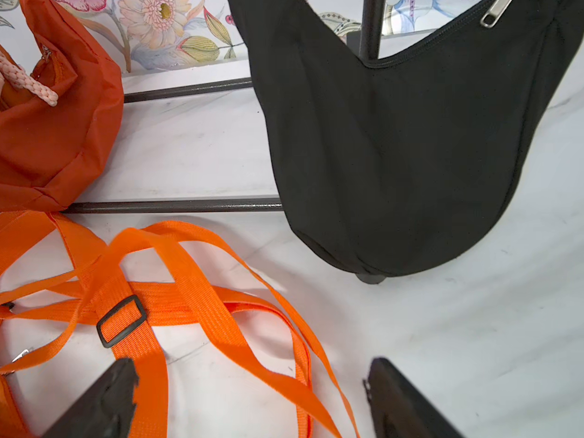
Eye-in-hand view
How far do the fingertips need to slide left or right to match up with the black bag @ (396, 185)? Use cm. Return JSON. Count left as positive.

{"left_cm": -11.0}

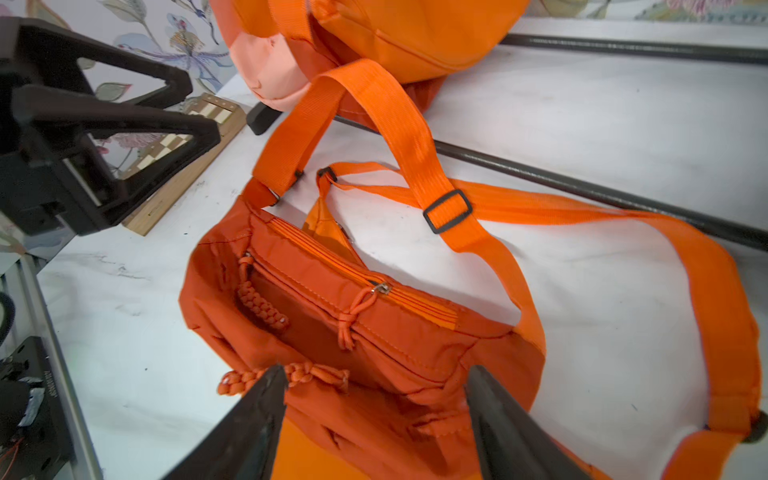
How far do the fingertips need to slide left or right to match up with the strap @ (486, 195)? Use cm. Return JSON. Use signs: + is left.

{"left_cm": -11.0}

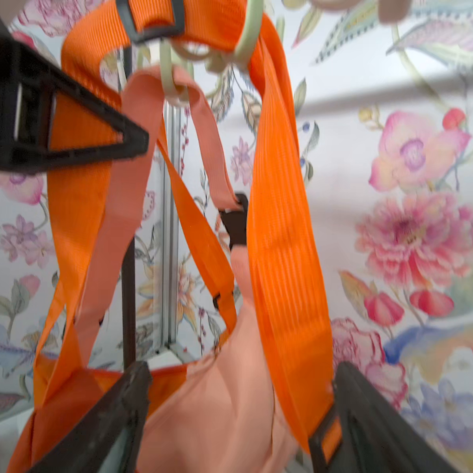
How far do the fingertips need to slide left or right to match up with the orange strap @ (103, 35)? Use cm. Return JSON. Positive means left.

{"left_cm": 8.0}

